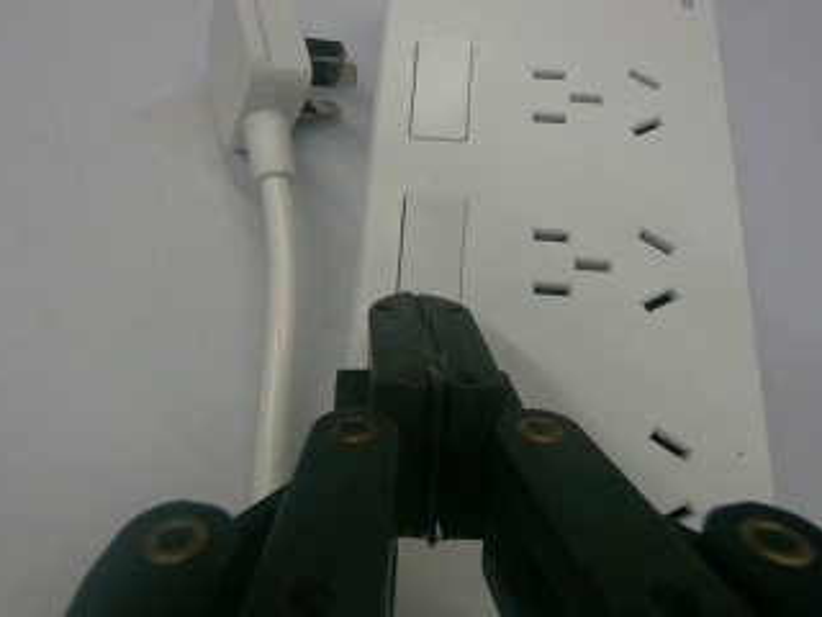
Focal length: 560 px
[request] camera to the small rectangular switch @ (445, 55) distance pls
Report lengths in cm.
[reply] Close to 14.0 centimeters.
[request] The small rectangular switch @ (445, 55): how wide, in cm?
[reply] 1.3 centimeters, roughly.
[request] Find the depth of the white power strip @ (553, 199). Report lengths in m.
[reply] Roughly 0.127 meters.
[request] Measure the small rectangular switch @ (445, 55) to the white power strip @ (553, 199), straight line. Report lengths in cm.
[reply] Somewhere around 4.7 centimeters.
